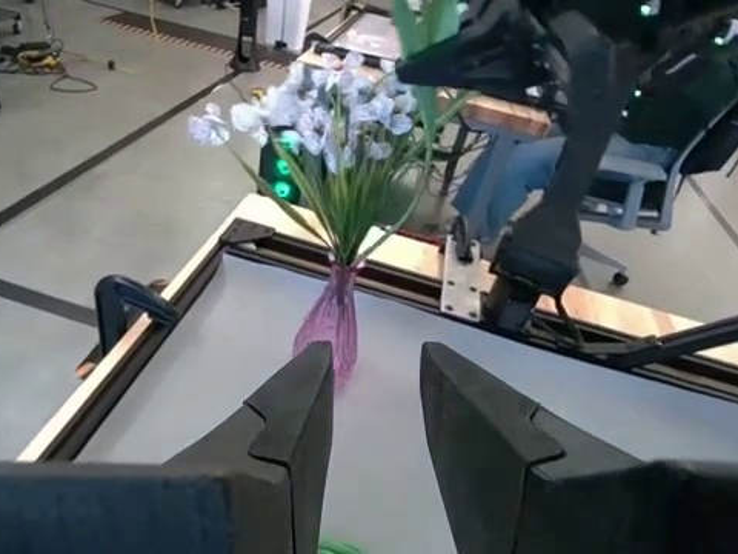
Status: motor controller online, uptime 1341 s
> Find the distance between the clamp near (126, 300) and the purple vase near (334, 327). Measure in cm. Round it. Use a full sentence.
Going straight from the clamp near (126, 300) to the purple vase near (334, 327) covers 23 cm.
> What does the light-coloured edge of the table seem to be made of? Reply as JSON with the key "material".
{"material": "wood"}
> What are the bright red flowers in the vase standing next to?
The flowers are pale white-lavender, not red; they're by the table's edge, near a black robot arm.
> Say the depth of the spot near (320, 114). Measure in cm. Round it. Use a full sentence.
From the look of it, the spot near (320, 114) is 37 cm from the camera.
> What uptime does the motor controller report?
The motor controller reports an uptime of 1341 s.
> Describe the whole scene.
Two dark gripper fingers reach over a pale tabletop with a wooden edge, where a vase of flowers stands near the far corner. A black robot arm is mounted at the table's edge. Behind it is a workshop-like room with a grey floor marked by dark lines, and a person in jeans near an office chair.
